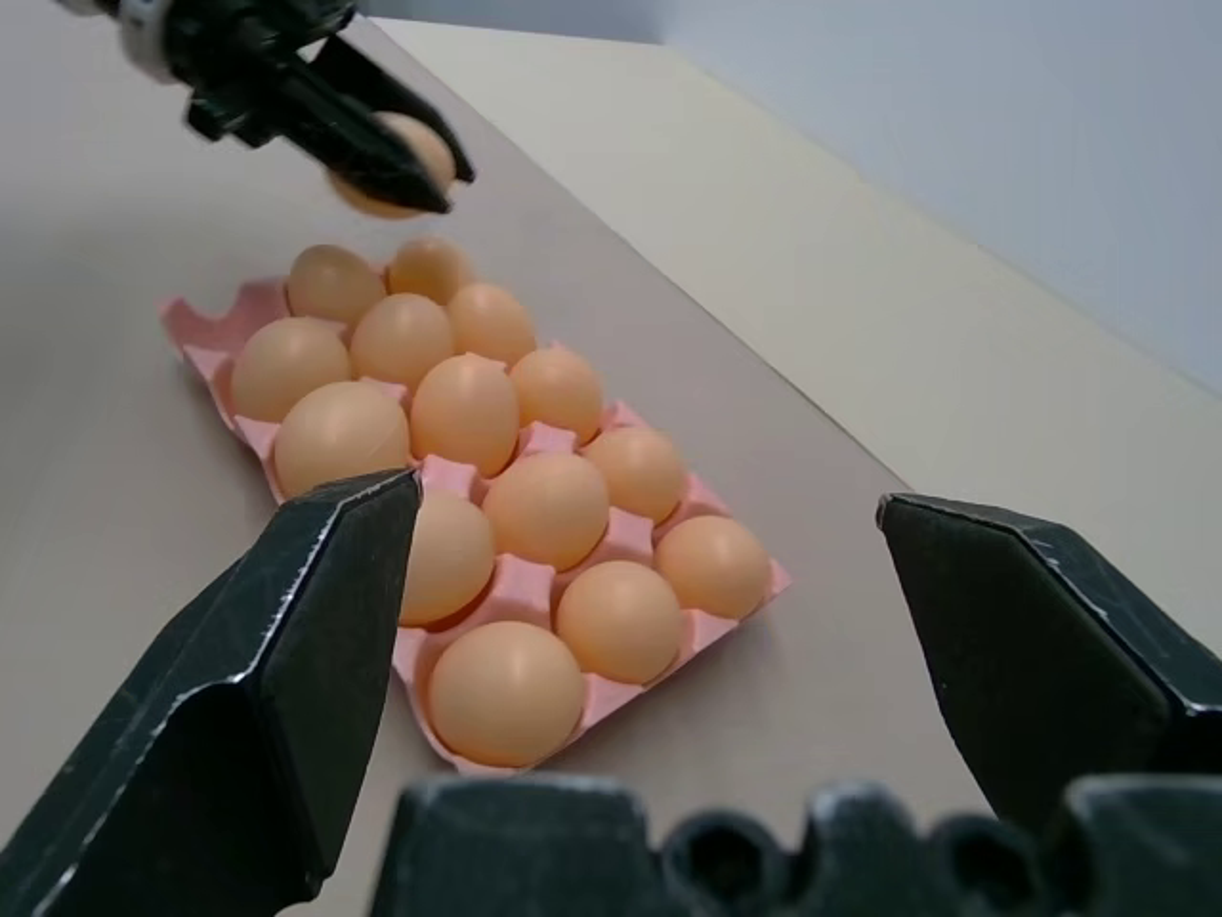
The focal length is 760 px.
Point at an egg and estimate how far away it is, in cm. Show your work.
Position in the image: (506, 686)
Opposite edges: (431, 675), (582, 713)
Span in pixels = √((582 − 431)² + (713 − 675)²) = 156 px
Physical span ≈ 4.3 cm
Distance = focal length × physical span ÷ span in pixels = 760 × 4.3 ÷ 156 = 20.9 cm
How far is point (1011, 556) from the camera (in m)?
0.074
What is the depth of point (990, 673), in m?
0.078
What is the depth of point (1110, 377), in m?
0.559
